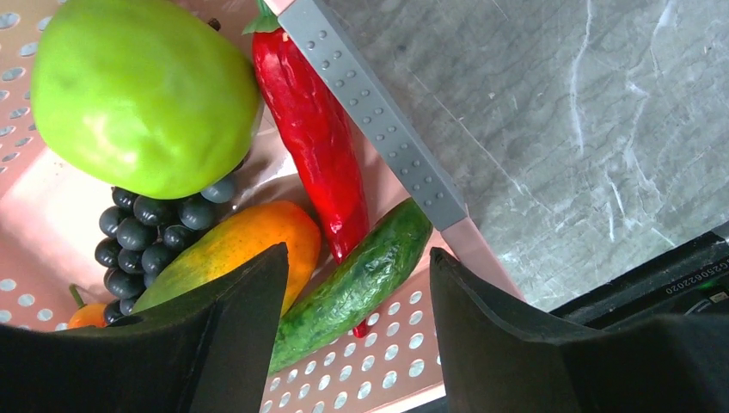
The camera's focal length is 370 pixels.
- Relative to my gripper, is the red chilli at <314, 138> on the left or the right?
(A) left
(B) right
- A
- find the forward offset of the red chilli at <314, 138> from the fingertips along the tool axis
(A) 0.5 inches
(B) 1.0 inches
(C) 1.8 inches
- C
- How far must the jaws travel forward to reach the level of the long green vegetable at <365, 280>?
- 0.3 inches
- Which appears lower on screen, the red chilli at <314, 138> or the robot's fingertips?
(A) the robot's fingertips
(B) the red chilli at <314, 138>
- A
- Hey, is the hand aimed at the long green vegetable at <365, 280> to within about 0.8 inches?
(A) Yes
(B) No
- B
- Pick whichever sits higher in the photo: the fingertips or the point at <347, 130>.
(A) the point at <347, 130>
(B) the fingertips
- A
